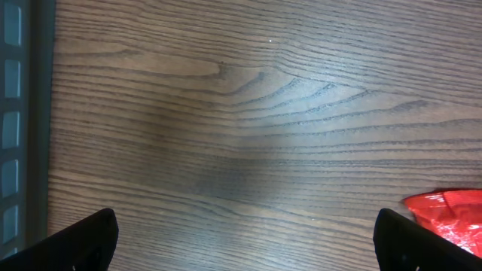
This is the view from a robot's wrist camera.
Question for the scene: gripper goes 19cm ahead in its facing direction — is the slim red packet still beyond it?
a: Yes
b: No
b: No
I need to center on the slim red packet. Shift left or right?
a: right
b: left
a: right
